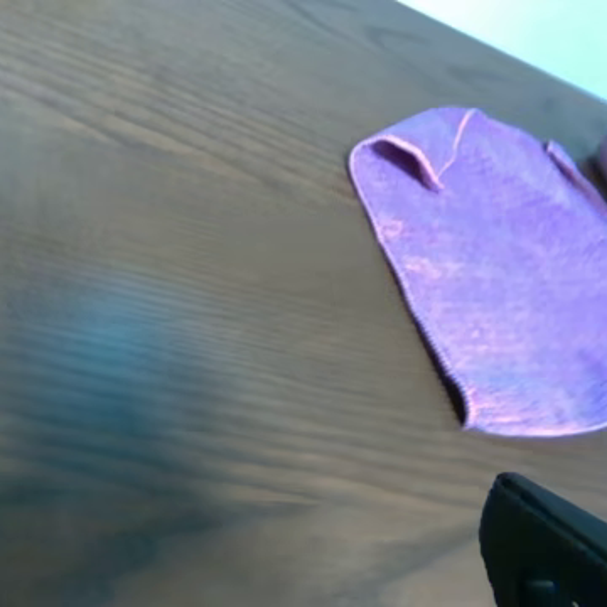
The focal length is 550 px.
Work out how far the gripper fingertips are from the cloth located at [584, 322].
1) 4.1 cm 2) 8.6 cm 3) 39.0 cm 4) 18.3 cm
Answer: 3
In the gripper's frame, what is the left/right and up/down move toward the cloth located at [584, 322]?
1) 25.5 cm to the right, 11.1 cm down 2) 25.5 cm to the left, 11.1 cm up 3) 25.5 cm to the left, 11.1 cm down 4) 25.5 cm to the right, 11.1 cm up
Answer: 1
